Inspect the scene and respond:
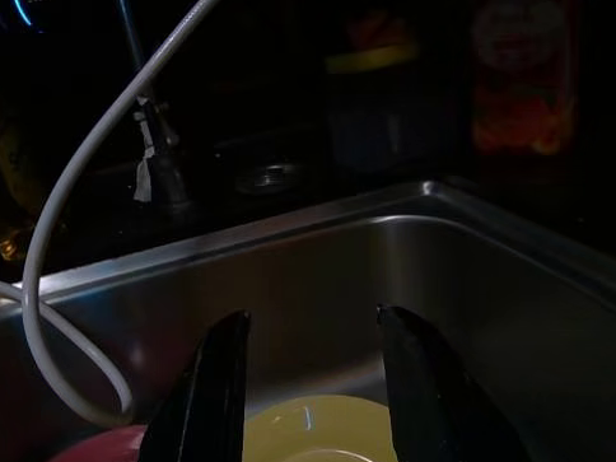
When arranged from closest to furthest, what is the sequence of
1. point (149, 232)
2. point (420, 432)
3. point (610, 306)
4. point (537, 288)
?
point (420, 432)
point (610, 306)
point (537, 288)
point (149, 232)

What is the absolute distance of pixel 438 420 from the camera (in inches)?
2.91

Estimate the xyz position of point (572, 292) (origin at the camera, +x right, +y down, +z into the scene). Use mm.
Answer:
(175, 41, 352)

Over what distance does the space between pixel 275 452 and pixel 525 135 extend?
1.203 ft

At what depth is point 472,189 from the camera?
495mm

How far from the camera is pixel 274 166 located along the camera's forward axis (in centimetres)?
55.4

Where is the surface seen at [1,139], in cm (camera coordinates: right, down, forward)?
(-27.0, -8.1, 43.7)

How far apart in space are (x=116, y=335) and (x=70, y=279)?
0.223 ft

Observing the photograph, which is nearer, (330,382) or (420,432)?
(420,432)

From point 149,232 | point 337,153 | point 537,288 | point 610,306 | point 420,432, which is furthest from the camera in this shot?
point 337,153

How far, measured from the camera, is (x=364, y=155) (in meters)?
0.550

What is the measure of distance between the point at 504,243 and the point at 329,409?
7.41 inches

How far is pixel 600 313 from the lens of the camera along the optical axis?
13.13 inches

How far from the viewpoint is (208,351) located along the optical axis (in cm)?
8.8

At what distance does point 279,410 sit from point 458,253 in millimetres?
206

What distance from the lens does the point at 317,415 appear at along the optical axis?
394mm

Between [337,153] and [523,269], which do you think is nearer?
[523,269]

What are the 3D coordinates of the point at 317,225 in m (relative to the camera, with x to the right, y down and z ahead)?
(0.009, -0.005, 0.506)

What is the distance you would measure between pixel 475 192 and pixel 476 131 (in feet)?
0.249

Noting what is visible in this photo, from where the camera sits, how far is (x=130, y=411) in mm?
381

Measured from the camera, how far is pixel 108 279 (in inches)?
18.38

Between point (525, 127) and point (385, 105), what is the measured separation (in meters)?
0.134

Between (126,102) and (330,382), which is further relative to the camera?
(330,382)
